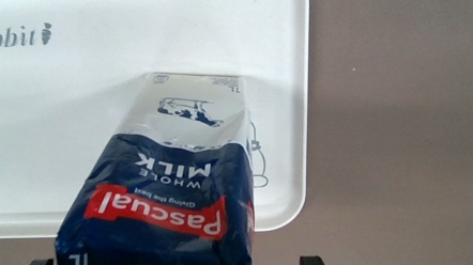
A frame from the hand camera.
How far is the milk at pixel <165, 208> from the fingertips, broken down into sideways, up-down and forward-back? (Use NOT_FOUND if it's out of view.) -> 0.3 cm left, then 2.8 cm up, then 1.5 cm back
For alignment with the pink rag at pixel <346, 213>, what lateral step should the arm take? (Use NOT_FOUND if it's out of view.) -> NOT_FOUND
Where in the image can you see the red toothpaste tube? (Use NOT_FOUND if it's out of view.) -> NOT_FOUND
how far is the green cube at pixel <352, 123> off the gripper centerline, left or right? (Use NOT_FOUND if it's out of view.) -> NOT_FOUND
